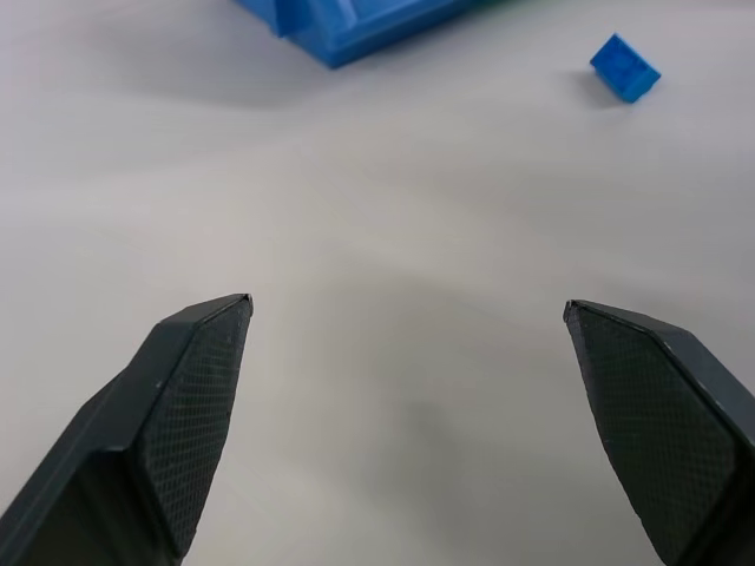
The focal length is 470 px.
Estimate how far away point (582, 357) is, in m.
0.096
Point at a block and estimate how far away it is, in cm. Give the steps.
Location: (624, 67)
Edges: (599, 48), (647, 93)
Size in the image = sqrt((647 - 599)**2 + (93 - 48)**2) = 66 px
True size ~ 3.1 cm
Distance = focal length * true size / size in the image = 470 * 3.1 / 66 = 22.1 cm
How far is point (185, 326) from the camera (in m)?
0.073
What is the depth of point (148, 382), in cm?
6.3
